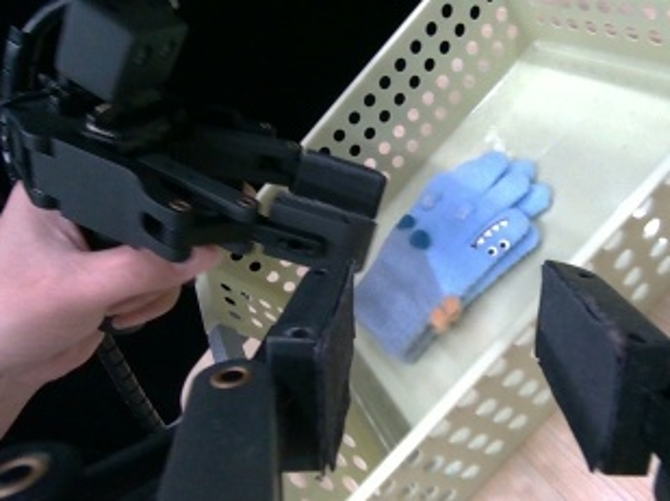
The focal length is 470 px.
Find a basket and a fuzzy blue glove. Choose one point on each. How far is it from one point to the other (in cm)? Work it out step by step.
Basket: at (660, 98), depth: about 25.7 cm
Fuzzy blue glove: at (467, 233), depth: about 26.7 cm
Gap across the image: about 12.8 cm
Depth gap = 26.7 - 25.7 = 1.0 cm
Straight-line distance = sqrt(gap across the image^2 + depth gap^2) = sqrt(12.8^2 + 1.0^2) = 12.8 cm
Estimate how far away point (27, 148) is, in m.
0.160
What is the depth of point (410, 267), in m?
0.270
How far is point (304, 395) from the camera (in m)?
0.071
